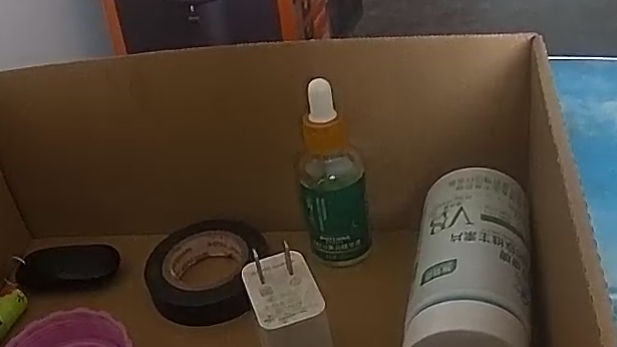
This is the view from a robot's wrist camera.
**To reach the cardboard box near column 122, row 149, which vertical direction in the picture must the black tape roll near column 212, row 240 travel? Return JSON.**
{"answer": "up"}

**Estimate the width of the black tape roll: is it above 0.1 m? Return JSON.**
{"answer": false}

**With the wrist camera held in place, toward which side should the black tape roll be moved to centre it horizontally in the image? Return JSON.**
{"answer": "right"}

